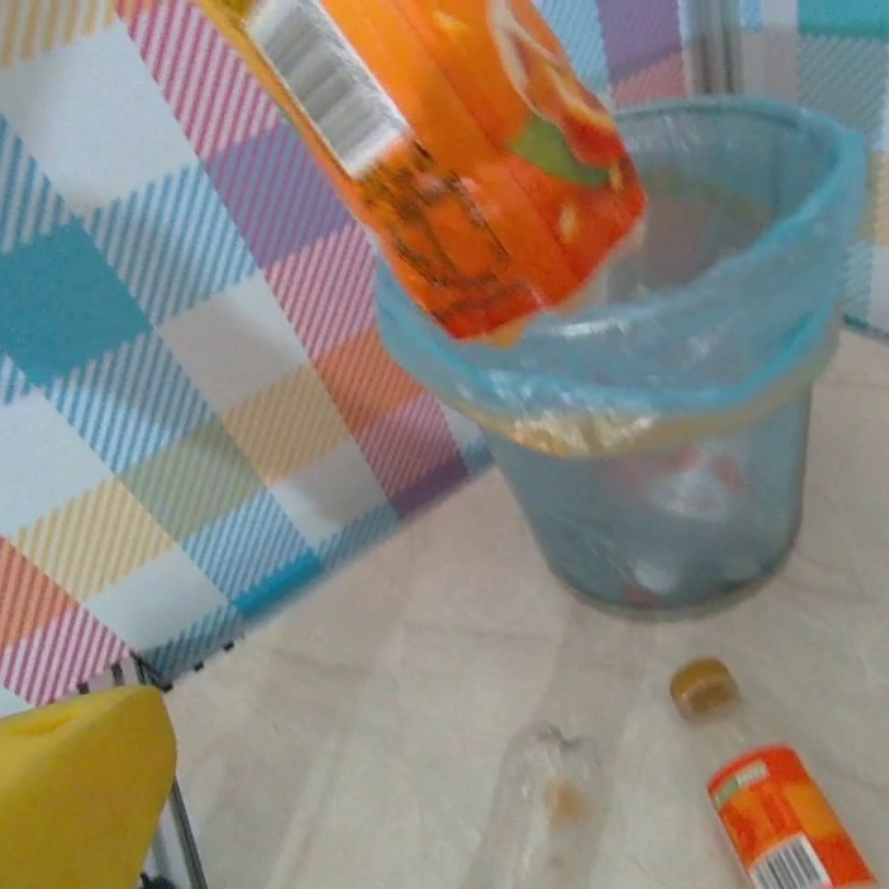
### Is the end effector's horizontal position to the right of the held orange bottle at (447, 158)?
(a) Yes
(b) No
(a)

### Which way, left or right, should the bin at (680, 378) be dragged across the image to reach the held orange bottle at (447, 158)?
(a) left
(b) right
(a)

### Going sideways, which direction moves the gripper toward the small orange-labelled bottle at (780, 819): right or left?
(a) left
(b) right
(b)

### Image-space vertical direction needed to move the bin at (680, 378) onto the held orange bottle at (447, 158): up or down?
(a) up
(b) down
(a)

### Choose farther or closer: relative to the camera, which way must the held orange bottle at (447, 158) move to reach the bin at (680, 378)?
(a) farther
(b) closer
(a)

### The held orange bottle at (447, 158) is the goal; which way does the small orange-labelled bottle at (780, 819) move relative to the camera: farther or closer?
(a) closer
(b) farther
(a)

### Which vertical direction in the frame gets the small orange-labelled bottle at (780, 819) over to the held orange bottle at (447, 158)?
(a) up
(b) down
(a)

